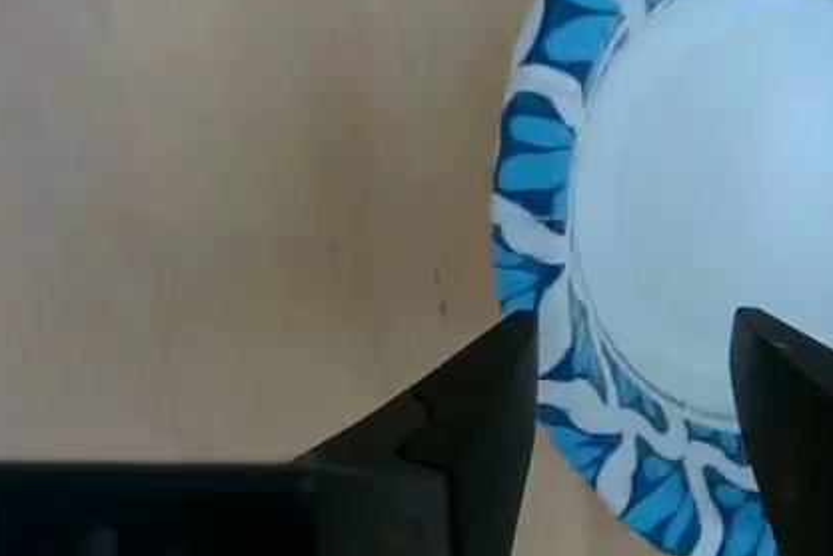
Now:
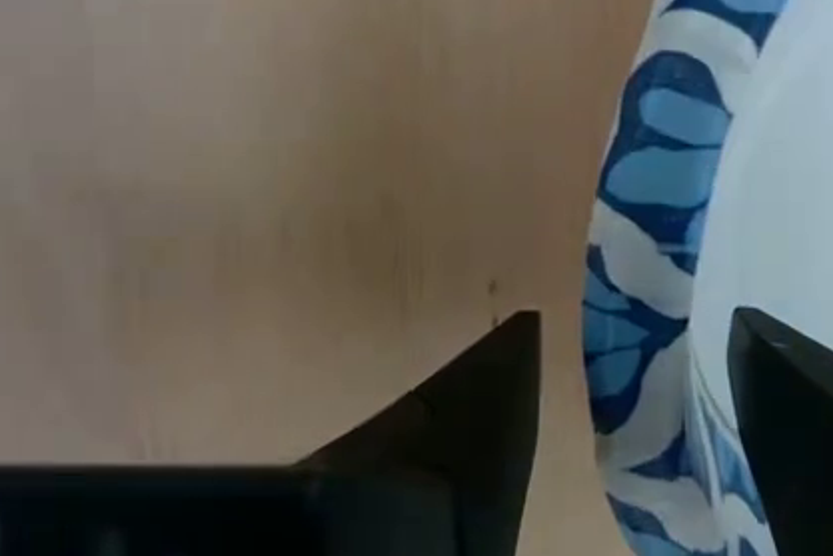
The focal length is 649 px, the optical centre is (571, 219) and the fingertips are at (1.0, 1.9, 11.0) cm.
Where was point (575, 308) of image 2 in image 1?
[490, 272]
